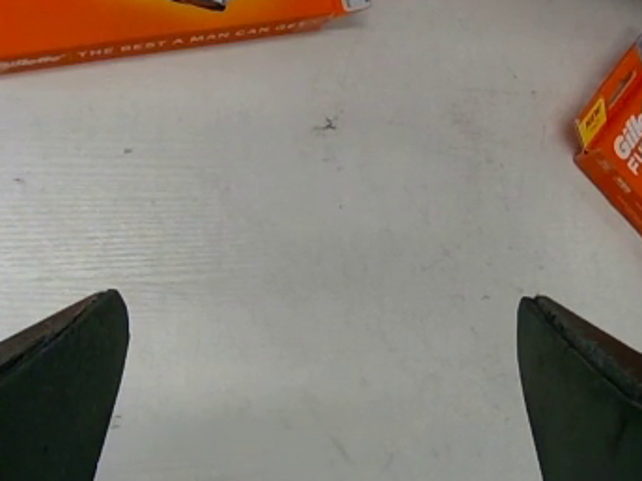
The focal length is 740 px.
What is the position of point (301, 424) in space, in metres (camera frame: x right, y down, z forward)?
(-0.010, 0.092, 0.373)

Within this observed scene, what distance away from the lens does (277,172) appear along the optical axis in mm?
386

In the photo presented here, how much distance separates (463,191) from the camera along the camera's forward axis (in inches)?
16.48

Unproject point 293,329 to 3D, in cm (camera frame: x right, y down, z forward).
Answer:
(-1.3, 4.5, 37.8)

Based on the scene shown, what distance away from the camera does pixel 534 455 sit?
0.410 m

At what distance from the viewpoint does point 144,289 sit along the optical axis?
1.172 feet

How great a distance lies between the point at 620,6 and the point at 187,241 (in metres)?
0.324

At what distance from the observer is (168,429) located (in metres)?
0.352

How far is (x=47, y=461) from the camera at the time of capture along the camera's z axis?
0.115 metres

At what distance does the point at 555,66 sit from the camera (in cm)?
45.0

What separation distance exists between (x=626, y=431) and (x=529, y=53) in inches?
15.37

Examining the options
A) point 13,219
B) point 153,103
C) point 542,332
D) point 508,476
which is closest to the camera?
point 542,332

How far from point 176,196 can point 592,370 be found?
0.288m

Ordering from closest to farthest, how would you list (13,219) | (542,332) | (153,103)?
1. (542,332)
2. (13,219)
3. (153,103)

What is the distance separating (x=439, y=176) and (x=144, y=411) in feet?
0.660

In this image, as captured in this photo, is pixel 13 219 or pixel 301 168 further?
pixel 301 168

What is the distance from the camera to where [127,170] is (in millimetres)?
362

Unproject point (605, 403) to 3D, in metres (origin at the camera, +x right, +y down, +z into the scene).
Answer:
(0.039, 0.022, 0.100)

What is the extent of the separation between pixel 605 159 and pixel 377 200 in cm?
14.1

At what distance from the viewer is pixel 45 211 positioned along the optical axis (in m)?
0.348

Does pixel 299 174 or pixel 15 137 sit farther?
pixel 299 174

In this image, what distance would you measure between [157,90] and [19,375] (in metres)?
0.286

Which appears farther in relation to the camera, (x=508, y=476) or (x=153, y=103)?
(x=508, y=476)
